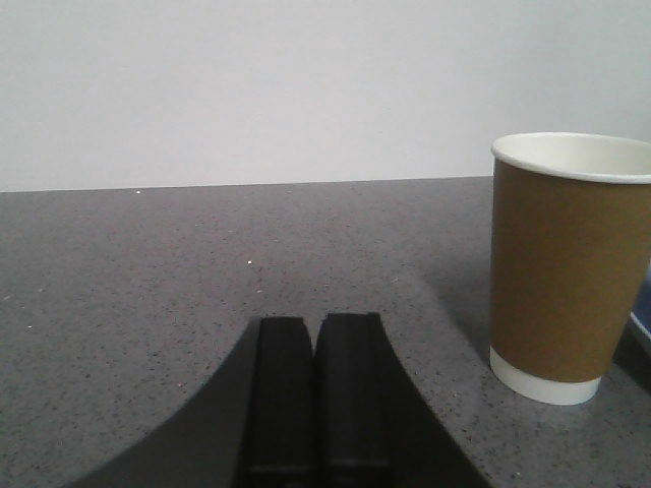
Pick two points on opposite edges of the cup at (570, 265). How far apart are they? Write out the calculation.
Physical size: about 14.9 cm
Endpoints: (569, 405), (571, 133)
Size in the image = sqrt((571 - 569)^2 + (405 - 133)^2) = 272 px
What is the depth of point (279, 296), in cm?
37.3
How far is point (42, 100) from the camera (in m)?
0.578
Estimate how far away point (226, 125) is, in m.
0.612
